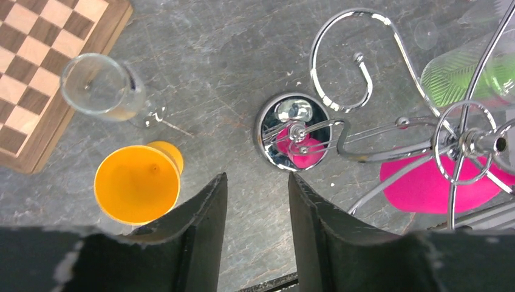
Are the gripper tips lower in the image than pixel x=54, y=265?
No.

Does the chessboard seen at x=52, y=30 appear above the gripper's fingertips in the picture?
Yes.

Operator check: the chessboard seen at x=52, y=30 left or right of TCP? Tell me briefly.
I'm going with left.

